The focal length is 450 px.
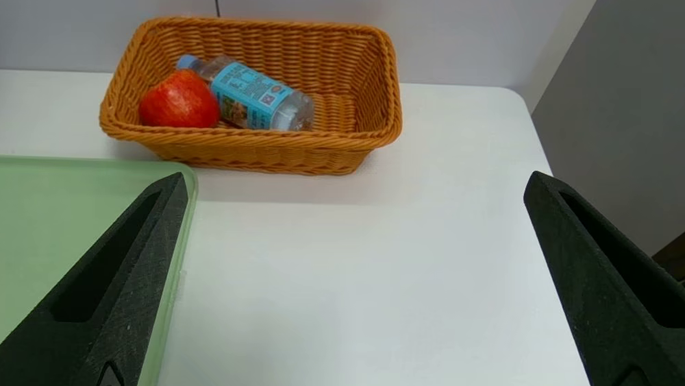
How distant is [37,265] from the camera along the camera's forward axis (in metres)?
0.40

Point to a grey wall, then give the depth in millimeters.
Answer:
[662,93], 704 millimeters

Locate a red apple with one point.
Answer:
[178, 101]

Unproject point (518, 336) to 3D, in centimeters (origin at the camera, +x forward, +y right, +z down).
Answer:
(40.5, 15.8, 12.9)

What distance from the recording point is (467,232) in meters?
0.47

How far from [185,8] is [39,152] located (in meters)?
0.24

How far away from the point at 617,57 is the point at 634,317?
76.4cm

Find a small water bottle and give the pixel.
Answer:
(250, 93)

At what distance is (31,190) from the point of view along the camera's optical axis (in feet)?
1.49

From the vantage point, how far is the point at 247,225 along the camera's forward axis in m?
0.45

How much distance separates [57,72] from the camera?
576 mm

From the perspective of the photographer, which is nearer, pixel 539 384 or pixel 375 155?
pixel 539 384

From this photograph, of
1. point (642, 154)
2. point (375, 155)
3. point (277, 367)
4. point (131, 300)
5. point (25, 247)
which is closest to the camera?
point (131, 300)

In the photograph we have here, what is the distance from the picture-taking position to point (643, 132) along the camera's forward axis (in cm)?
75.9

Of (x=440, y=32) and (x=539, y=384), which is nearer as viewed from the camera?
(x=539, y=384)

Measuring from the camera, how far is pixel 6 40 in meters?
0.54

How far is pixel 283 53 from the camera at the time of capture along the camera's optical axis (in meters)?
0.55

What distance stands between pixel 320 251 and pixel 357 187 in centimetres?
9.3

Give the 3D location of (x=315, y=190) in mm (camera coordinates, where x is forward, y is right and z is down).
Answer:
(488, -31, -2)

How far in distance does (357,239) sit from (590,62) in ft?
1.75
